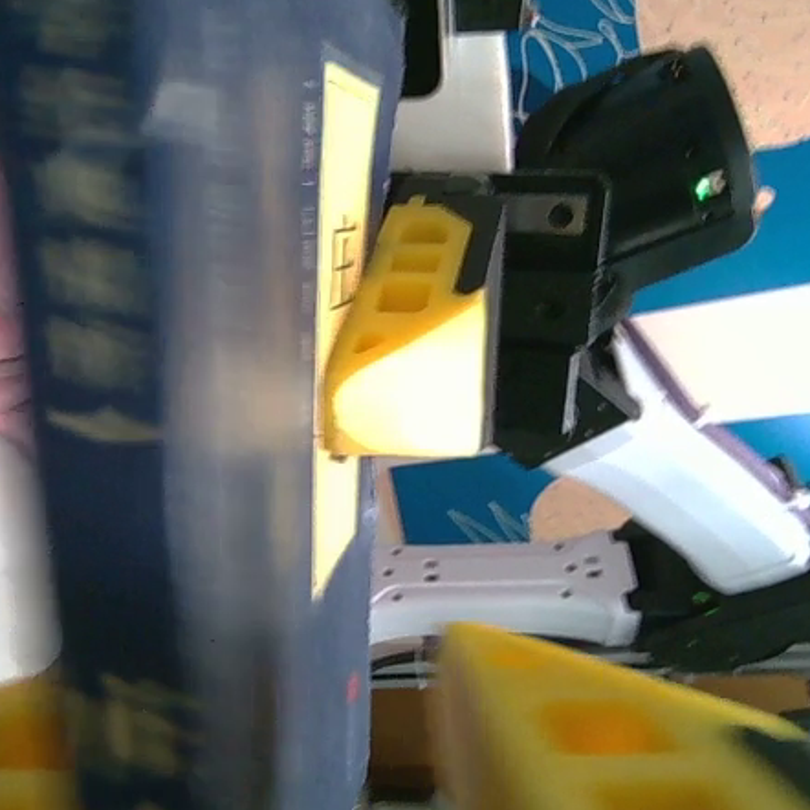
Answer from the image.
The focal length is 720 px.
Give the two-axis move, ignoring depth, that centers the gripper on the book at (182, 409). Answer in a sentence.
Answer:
For the TCP to aim directly at the book at (182, 409), the required in-plane correction is 1.2 centimetres left and 4.6 centimetres up.
